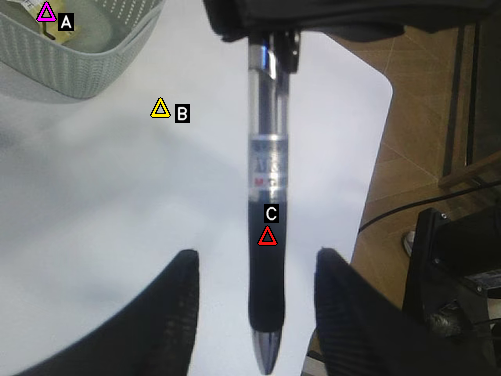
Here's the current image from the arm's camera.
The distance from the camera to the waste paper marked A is 43 cm.
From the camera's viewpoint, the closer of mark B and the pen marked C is the pen marked C.
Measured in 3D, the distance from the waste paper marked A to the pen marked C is 45 cm.
